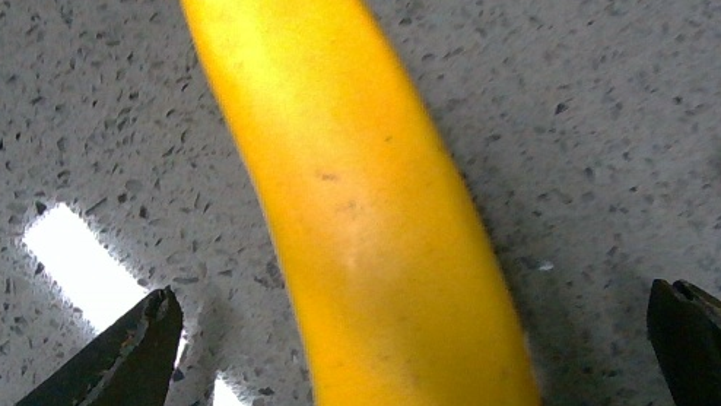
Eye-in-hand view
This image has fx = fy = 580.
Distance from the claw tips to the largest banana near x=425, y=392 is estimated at 2 cm.
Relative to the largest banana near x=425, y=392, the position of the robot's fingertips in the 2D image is higher.
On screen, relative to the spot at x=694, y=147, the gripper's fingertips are lower.
